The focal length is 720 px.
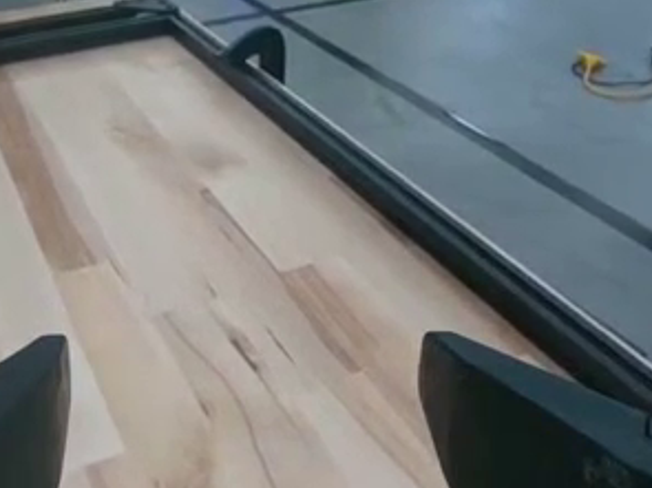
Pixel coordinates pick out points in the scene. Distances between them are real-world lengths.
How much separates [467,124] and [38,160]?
7.130 ft

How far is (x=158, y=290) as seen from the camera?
0.430 metres

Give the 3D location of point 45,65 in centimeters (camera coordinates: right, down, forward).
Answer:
(-29.0, -18.7, 70.2)

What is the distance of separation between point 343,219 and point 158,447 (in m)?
0.225

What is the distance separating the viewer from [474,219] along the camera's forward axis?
210.1cm

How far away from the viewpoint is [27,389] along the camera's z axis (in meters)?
0.080

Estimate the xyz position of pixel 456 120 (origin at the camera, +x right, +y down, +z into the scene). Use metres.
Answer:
(0.428, -0.424, 2.587)

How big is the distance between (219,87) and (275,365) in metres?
0.367

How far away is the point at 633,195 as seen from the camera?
2.287 metres

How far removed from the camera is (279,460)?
0.340 m

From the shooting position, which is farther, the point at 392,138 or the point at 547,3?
the point at 547,3

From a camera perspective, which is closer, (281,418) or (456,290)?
(281,418)

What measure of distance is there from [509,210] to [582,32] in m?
1.529

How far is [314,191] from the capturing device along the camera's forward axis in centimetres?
53.5

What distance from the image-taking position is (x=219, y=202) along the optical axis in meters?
0.515

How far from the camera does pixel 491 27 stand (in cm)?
334.3

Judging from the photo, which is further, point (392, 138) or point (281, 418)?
point (392, 138)

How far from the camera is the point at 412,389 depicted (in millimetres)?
385

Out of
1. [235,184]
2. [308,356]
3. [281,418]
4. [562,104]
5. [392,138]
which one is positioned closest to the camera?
[281,418]

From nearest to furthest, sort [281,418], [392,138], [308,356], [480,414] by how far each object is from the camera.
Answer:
[480,414], [281,418], [308,356], [392,138]

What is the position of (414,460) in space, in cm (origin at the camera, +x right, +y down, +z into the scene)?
(3.9, 10.1, 35.0)

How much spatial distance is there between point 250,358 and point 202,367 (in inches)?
1.08

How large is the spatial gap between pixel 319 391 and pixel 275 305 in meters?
0.070
